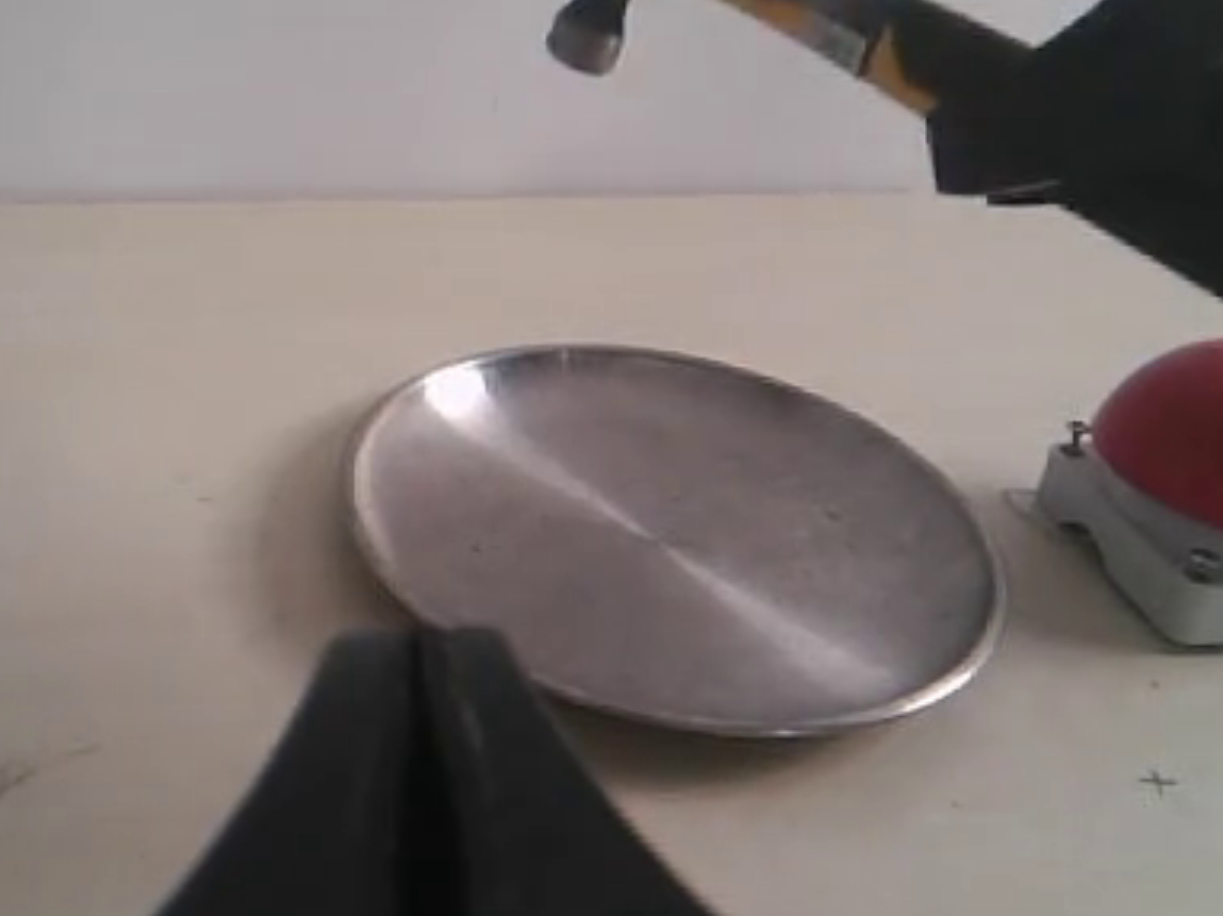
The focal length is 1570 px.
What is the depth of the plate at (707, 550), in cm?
46.1
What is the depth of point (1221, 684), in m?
0.458
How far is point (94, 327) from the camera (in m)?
0.594
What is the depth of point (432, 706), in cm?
10.1
